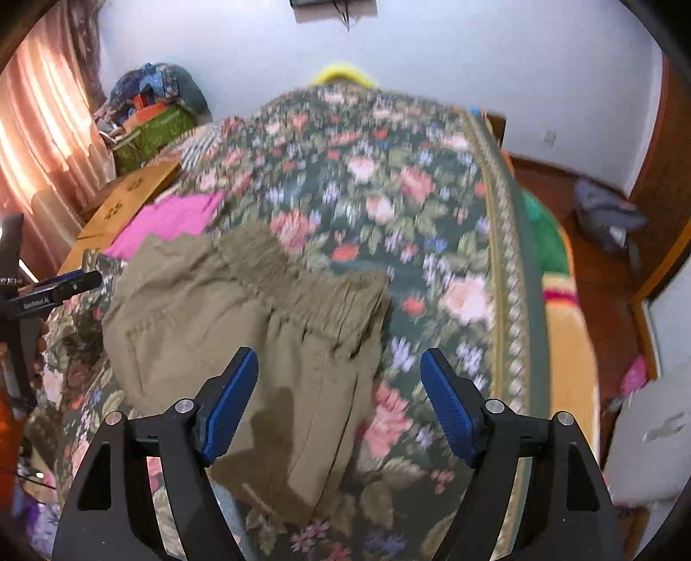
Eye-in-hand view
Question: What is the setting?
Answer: It is a bedroom, with clothes lying on a bed.

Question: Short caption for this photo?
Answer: Gripper reaching toward a crumpled garment

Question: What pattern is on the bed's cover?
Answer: Pink and white flowers with leaves on dark green

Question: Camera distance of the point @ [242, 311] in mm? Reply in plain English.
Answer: 187 millimeters.

